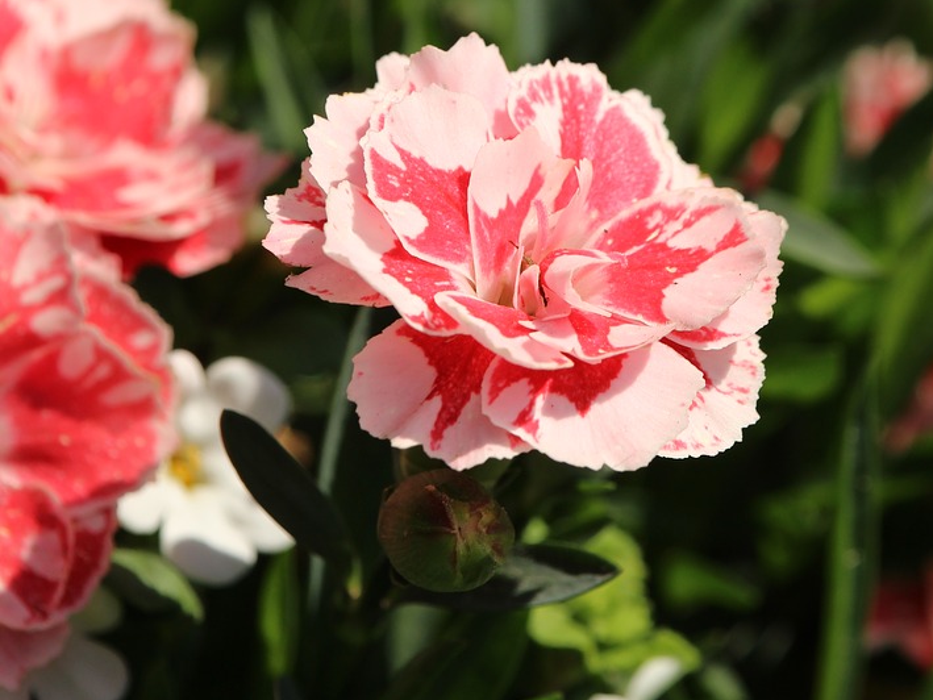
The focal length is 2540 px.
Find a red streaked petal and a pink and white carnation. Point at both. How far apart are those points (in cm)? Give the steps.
Red streaked petal: at (428, 396), depth ≈ 20.3 cm
Pink and white carnation: at (529, 262), depth ≈ 21.5 cm
Gap in the image plane ≈ 1.3 cm
Depth gap = 21.5 − 20.3 = 1.2 cm
Straight-line distance = √(gap in the image plane² + depth gap²) = √(1.3² + 1.2²) = 1.8 cm
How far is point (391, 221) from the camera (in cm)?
20.2
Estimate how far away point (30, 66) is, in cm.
26.3
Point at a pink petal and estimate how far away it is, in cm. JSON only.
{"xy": [598, 408], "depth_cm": 20.3}
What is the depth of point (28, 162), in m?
0.257
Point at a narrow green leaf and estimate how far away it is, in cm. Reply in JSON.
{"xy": [844, 604], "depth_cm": 28.4}
